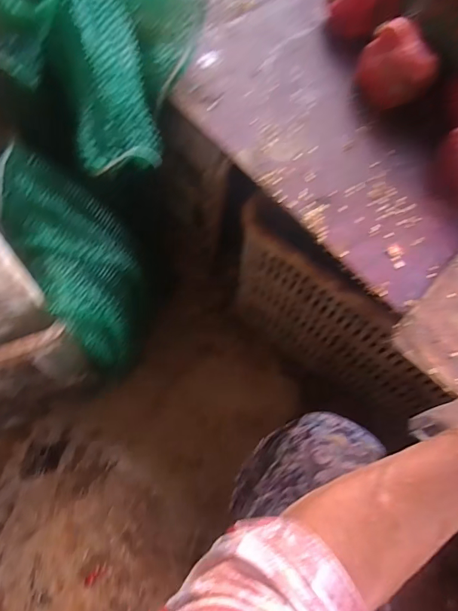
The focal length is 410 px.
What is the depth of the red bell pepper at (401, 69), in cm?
53.5
